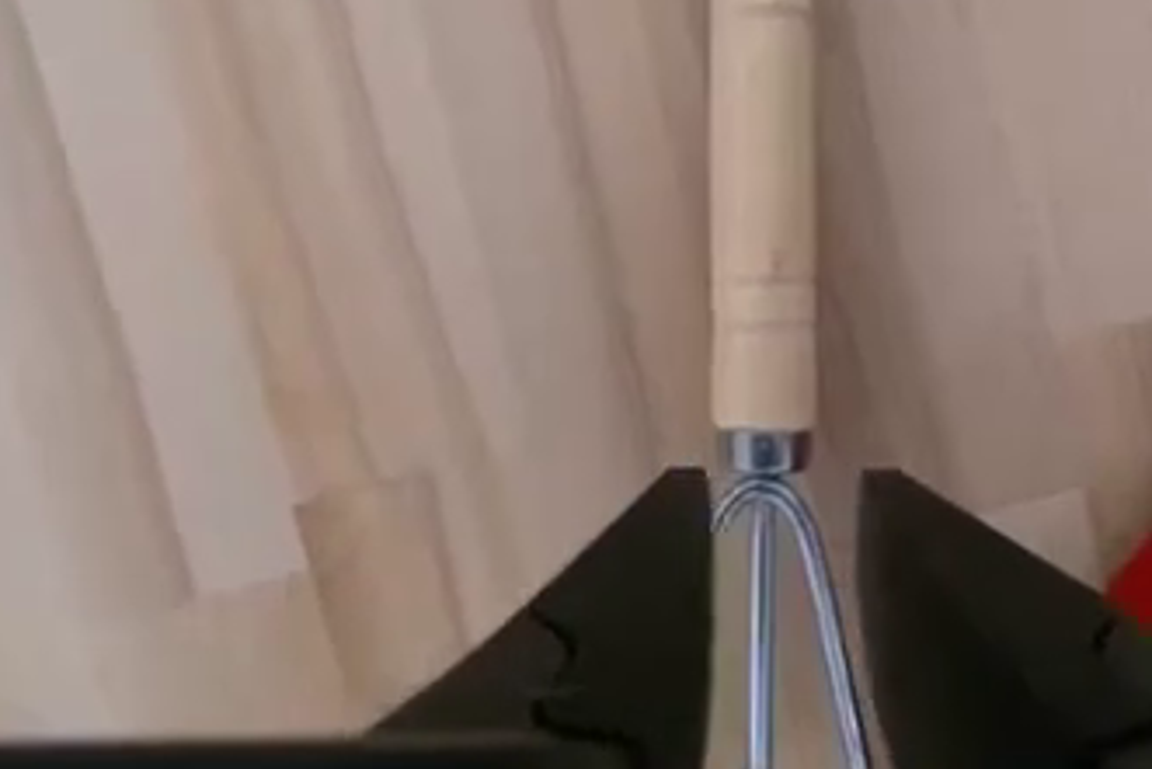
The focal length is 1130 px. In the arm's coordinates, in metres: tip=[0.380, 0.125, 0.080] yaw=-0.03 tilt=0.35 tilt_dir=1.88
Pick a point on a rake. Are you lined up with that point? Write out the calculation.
Rake: pixel (763, 394)
Going straight down, the gripper lands at: (808, 446)
Error right in the image ≈ -0.007 m
Error up in the image ≈ 0.009 m
Image right, in the arm's axes = (cos(yaw), sin(yaw)) = (cos(-0.03), sin(-0.03)) = (1.000, -0.030)
Image up, in the arm's axes = (-sin(yaw), cos(yaw)) = (0.030, 1.000)
Move = error right × image right + error up × image up = -0.007 × (1.000, -0.030) + 0.009 × (0.030, 1.000) = (-0.007, 0.009) m
New position = tip + move = (0.380, 0.125) + (-0.007, 0.009) = (0.373, 0.134) m
Distance to move = √((-0.007)² + 0.009²) = 0.011 m
Lined up (within 0.02 m)? 0.011 < 0.02, so yes
